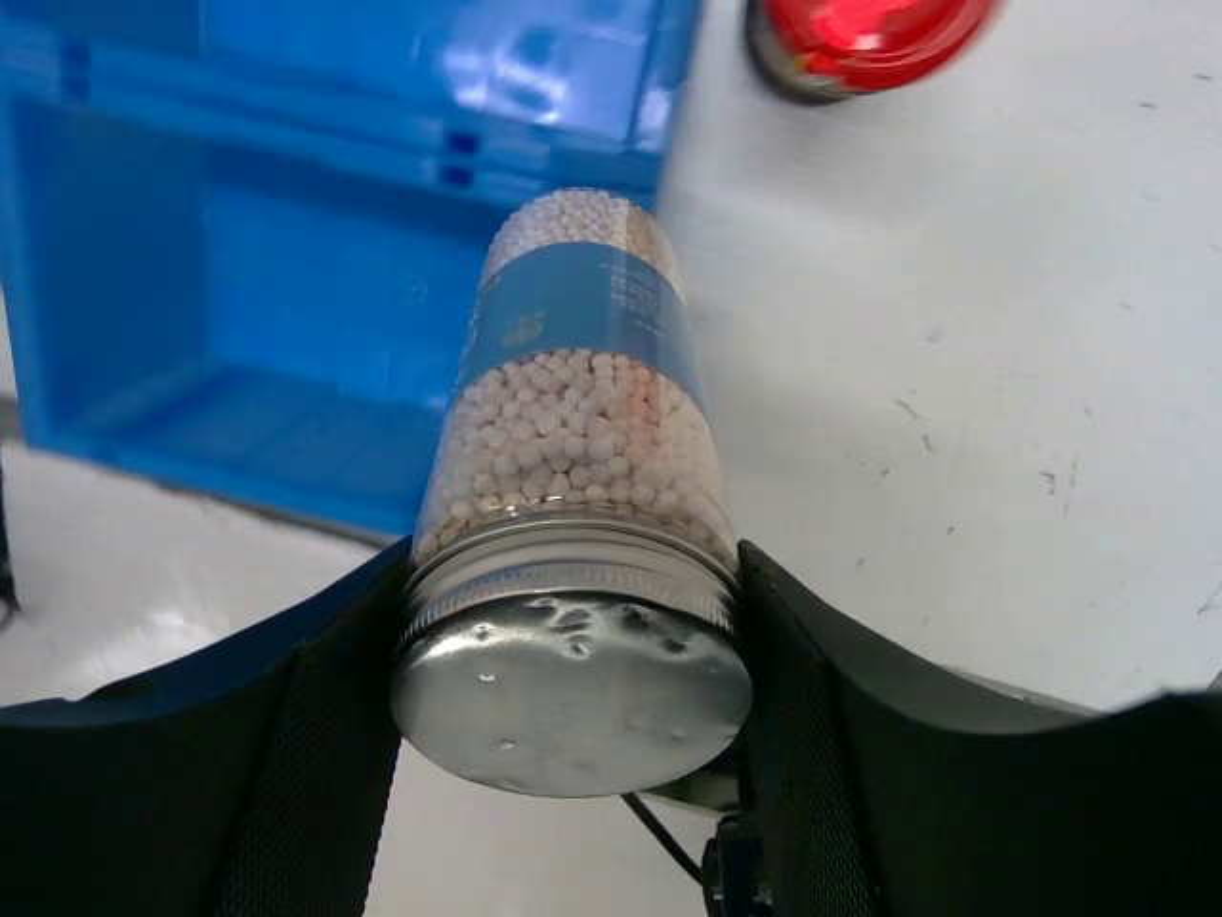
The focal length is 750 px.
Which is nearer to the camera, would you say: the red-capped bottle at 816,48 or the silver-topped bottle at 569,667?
silver-topped bottle
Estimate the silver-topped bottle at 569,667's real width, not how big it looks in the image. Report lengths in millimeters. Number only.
53
